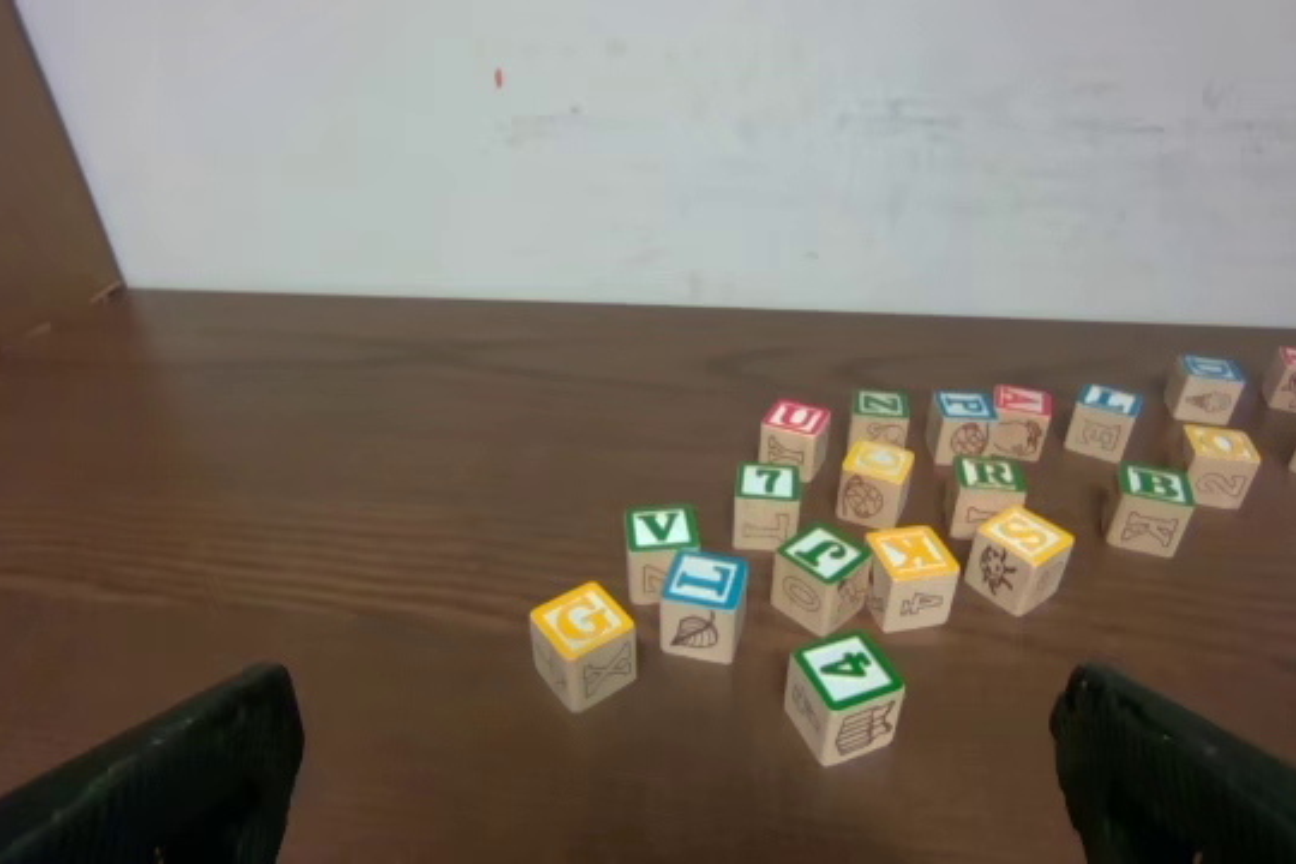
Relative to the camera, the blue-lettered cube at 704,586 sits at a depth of 12.0 inches.
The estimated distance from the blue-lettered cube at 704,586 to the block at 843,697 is 2.7 inches.
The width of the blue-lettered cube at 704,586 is 1.3 inches.
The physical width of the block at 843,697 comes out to 1.6 inches.
